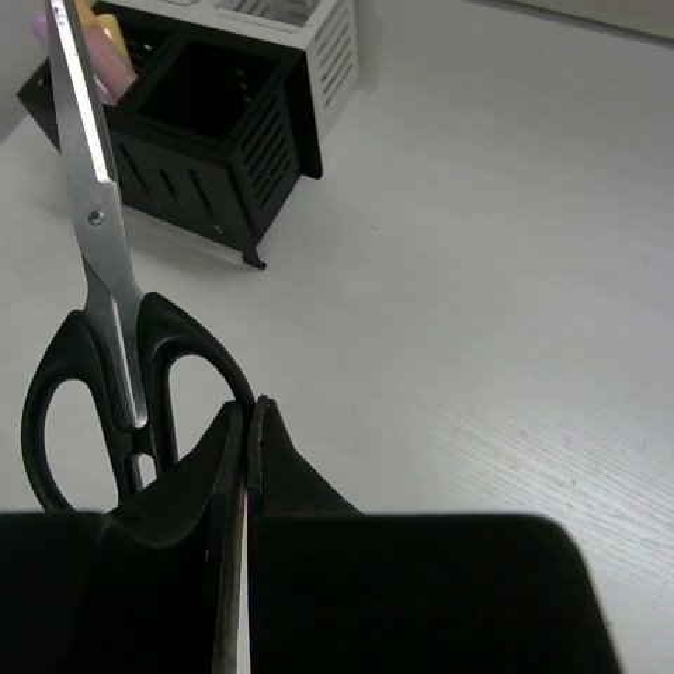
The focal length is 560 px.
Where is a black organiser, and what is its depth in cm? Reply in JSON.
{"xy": [215, 141], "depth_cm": 35.1}
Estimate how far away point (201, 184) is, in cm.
38.0
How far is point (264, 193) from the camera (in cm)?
42.3
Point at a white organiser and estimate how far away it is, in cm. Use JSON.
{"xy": [318, 27], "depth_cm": 37.7}
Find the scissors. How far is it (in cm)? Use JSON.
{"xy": [121, 344], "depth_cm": 15.0}
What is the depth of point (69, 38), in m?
0.158
